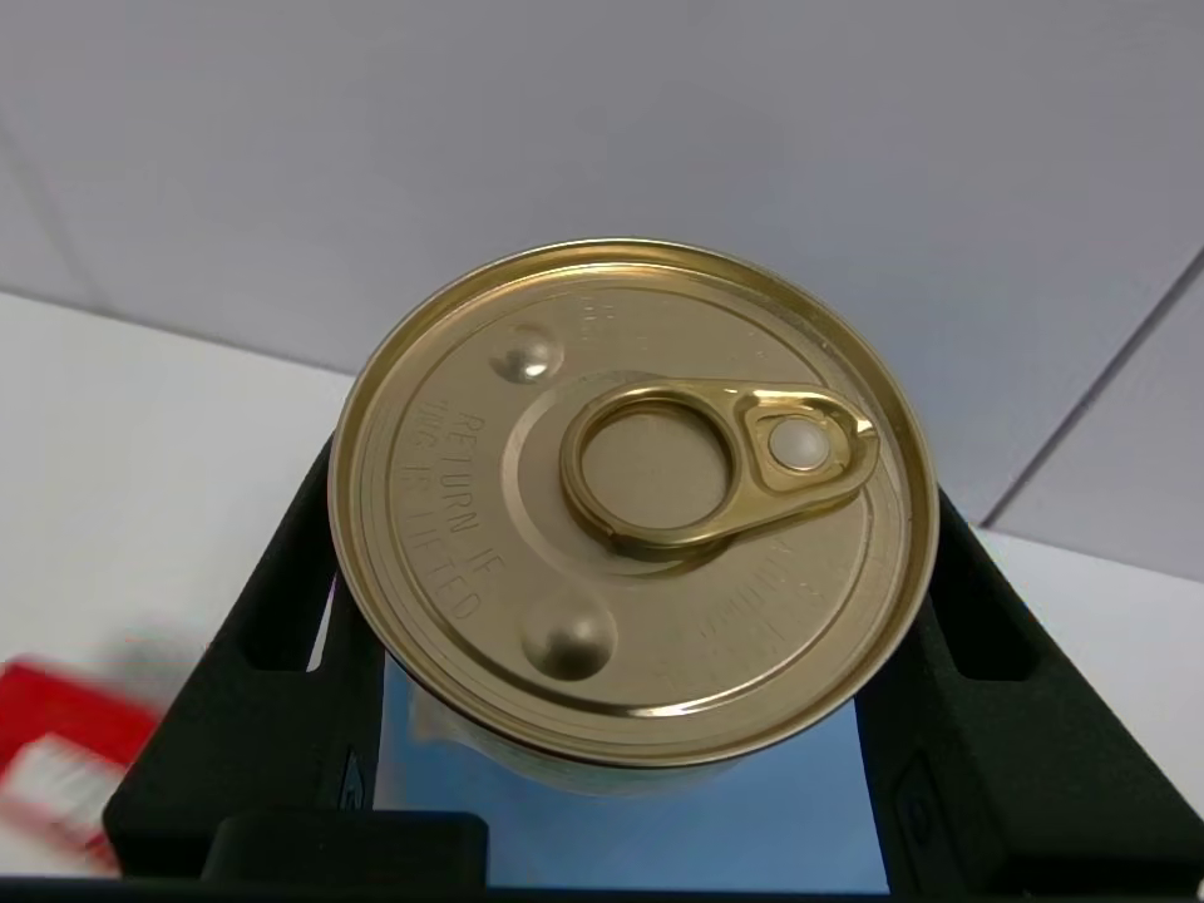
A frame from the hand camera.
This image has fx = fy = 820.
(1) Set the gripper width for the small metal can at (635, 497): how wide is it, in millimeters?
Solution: 66 mm
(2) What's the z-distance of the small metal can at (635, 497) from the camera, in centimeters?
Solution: 8.6 cm
